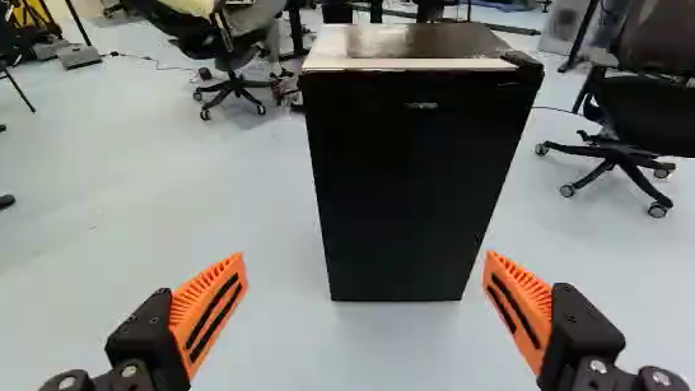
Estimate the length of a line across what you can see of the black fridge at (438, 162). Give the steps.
True size ~ 45.9 cm
Endpoints: (311, 162), (511, 162)
Apparent size = 511 - 311 = 200 px
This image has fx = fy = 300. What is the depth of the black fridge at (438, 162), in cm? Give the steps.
Depth = focal length * true size / apparent size = 300 * 45.9 / 200 = 68.8 cm
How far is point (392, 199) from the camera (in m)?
0.768
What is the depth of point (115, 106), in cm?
248.8
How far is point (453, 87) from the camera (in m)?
0.590
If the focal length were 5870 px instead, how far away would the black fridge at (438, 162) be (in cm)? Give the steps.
Depth = focal length * true size / apparent size = 5870 * 45.9 / 200 = 1347.2 cm
